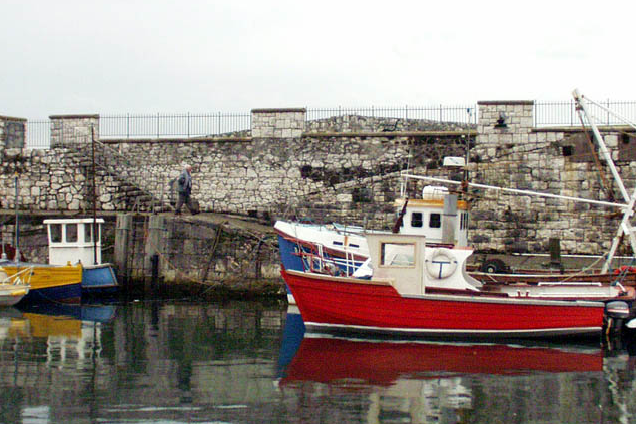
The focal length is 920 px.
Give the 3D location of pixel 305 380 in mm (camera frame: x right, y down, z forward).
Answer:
(-147, 2054, 11241)

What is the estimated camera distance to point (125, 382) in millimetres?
10999

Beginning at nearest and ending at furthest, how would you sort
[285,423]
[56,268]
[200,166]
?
[285,423] → [56,268] → [200,166]

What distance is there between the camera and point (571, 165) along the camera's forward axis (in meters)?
21.2

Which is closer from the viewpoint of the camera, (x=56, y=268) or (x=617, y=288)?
(x=617, y=288)

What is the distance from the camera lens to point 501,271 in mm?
19850

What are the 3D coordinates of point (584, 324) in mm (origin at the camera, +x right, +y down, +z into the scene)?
(4215, 1779, 14776)

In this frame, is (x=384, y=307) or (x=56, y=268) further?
(x=56, y=268)

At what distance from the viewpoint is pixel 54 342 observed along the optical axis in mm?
14159

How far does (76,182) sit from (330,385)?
14.6 m

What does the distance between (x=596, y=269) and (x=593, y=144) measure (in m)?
3.06

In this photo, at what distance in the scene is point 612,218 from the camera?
20460 mm

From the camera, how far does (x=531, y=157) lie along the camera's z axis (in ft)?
70.5

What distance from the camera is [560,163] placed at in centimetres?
2130

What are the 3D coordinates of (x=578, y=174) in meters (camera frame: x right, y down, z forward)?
(5.88, -0.83, 21.16)

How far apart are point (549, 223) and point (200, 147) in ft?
28.6

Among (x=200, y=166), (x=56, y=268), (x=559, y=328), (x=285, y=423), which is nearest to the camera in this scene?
(x=285, y=423)

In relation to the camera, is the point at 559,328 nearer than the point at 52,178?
Yes

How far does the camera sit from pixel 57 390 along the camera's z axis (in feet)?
34.0

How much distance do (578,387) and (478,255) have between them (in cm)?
1016

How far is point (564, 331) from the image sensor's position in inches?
584

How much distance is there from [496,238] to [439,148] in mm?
2524

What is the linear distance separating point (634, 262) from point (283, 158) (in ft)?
27.7
